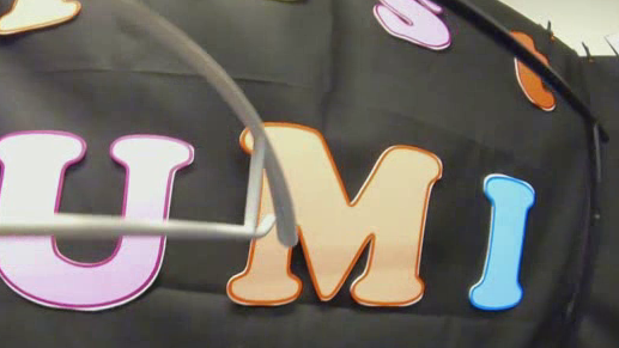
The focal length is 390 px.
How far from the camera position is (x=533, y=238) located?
670 millimetres

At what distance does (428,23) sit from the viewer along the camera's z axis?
76.9 cm

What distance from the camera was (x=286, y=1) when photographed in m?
0.654

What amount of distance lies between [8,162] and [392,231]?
612mm

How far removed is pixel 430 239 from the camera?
634mm

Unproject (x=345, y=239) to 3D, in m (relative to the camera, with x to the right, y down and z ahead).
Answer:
(0.056, 0.111, 0.578)

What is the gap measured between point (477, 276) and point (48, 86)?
2.655 ft

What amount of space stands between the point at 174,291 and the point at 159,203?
0.147 meters

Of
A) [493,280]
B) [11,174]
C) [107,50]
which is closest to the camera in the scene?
[11,174]

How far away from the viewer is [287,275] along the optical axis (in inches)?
21.48

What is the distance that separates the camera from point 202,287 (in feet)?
1.677

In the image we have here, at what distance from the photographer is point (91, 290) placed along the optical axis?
447 millimetres

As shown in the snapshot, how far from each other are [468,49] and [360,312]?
682 millimetres

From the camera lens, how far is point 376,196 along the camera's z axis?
0.611 m

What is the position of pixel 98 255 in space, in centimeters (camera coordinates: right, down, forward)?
(-29.7, 12.1, 47.1)

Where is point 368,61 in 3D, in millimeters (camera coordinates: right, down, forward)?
(116, -239, 681)

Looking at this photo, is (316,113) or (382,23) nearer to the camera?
(316,113)

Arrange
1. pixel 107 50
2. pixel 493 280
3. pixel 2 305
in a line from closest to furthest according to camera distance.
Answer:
pixel 2 305, pixel 107 50, pixel 493 280

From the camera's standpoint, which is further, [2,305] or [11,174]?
[11,174]

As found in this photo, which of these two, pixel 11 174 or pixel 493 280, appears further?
pixel 493 280

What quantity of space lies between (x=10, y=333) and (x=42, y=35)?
0.566 metres

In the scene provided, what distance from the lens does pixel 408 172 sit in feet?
2.109

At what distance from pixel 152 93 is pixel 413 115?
17.44 inches
